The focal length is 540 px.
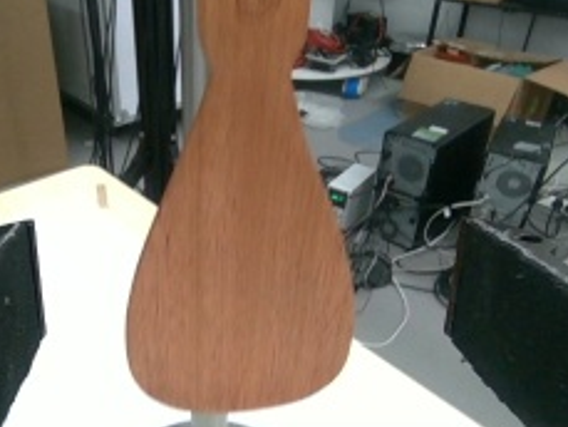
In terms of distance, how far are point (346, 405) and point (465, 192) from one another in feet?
4.88

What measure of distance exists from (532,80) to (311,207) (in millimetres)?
2402

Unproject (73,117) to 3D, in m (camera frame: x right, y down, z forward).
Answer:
(-0.971, -0.444, 2.380)

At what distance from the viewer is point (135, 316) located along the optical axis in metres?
0.16

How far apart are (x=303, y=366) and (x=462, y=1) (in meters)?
3.00

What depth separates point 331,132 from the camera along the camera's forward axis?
255.1 centimetres

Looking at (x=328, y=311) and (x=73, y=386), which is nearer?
(x=328, y=311)

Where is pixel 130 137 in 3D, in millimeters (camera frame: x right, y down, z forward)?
(-646, -318, 2202)

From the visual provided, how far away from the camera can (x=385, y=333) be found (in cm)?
148.7

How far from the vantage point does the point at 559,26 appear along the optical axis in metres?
2.74

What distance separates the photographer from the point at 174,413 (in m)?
0.39

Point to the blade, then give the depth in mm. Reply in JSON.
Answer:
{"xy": [246, 269], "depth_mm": 158}

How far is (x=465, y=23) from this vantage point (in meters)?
3.04

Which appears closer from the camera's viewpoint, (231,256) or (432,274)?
(231,256)

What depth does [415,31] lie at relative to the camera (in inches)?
127.31

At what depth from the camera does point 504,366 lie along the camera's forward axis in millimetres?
90

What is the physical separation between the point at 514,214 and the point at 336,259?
1.59 metres

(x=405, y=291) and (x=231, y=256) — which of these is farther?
(x=405, y=291)
